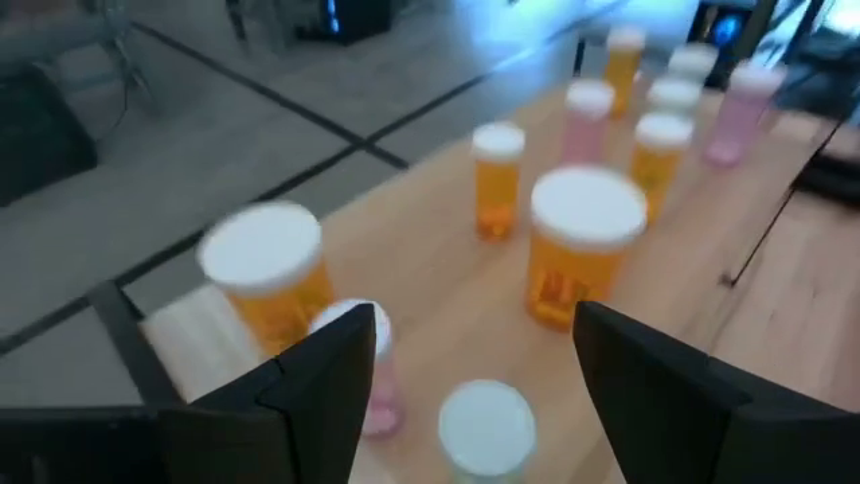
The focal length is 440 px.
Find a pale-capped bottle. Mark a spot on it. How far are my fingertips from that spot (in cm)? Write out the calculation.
Where the fingertips would meet: at (474, 322), depth ≈ 11.0 cm
Pale-capped bottle: at (485, 424), depth ≈ 12.0 cm
Ahead = object depth − fingertip depth = 12.0 − 11.0 = 1.0 cm
Right of the fingertips ≈ 0.4 cm
Down from the fingertips ≈ 3.0 cm
Distance = √(ahead² + right² + down²) = √(1.0² + 0.4² + 3.0²) = 3.2 cm
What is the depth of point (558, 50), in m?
2.85
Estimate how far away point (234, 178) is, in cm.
202.0
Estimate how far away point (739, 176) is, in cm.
29.0
